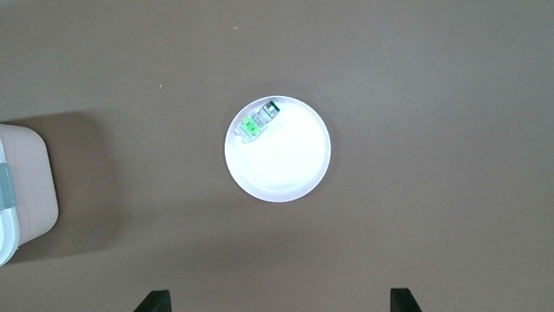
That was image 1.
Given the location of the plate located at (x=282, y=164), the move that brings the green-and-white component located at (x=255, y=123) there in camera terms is 4.4 cm to the right, 7.1 cm down and 2.9 cm forward.
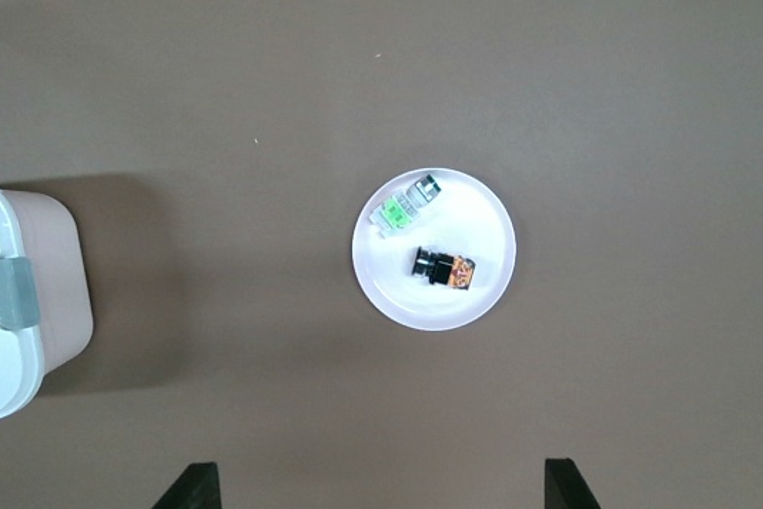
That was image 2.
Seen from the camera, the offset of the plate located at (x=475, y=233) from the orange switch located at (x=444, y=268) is 3.7 cm to the right, 4.1 cm up and 1.5 cm forward.
